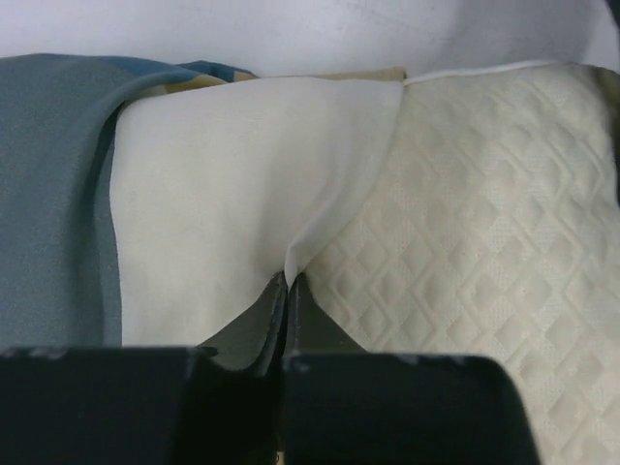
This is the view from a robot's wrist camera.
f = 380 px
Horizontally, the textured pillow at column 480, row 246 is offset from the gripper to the right.
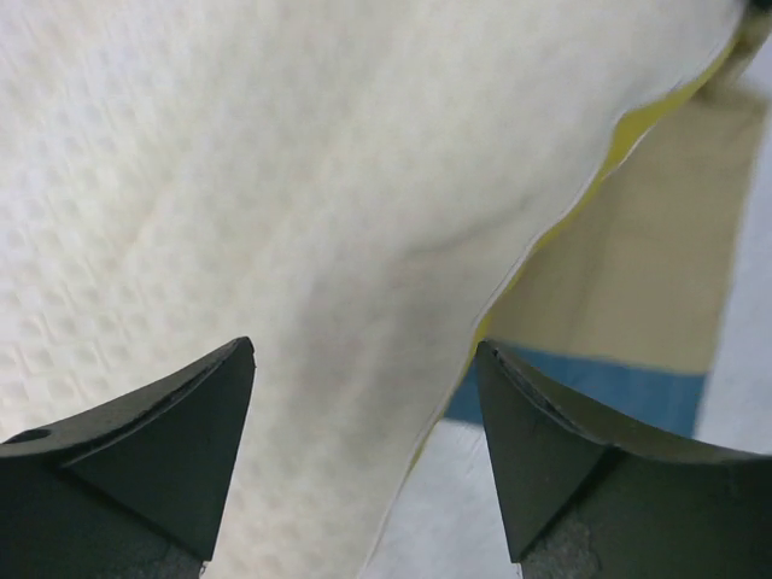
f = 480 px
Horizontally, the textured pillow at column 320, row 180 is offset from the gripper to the left.
